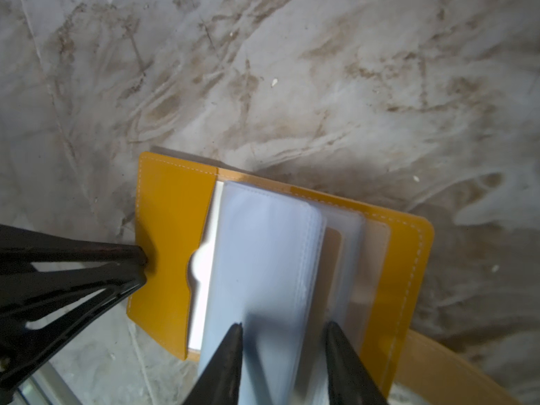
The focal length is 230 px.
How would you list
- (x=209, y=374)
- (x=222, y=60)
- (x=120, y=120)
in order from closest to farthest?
(x=209, y=374)
(x=222, y=60)
(x=120, y=120)

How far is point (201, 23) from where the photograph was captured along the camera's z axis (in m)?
0.131

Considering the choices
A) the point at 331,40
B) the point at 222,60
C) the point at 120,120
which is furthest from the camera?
the point at 120,120

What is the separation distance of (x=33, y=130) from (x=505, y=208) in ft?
1.049

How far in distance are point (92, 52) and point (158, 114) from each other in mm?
79

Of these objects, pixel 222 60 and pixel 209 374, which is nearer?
pixel 209 374

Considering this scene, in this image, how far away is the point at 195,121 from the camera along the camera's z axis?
136mm

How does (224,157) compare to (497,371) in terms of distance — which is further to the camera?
(224,157)

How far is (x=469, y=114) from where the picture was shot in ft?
0.265

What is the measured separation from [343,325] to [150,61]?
0.173 m

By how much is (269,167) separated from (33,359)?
0.483 feet

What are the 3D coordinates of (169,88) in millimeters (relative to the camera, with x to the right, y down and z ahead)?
(-59, -63, 143)

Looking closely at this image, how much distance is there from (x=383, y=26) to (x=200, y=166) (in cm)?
10.2

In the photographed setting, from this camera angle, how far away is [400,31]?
0.089 meters

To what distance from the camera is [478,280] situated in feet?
0.268

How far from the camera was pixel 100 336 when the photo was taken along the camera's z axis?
18.5cm

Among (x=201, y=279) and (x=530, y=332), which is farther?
(x=201, y=279)

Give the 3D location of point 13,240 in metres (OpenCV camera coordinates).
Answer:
(-0.127, 0.018, 0.124)

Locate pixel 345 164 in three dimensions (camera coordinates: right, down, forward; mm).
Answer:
(33, -16, 101)

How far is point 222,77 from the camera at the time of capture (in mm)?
126

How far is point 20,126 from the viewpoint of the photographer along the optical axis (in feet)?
0.728

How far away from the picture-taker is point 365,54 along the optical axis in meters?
0.095

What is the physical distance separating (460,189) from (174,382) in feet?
0.612
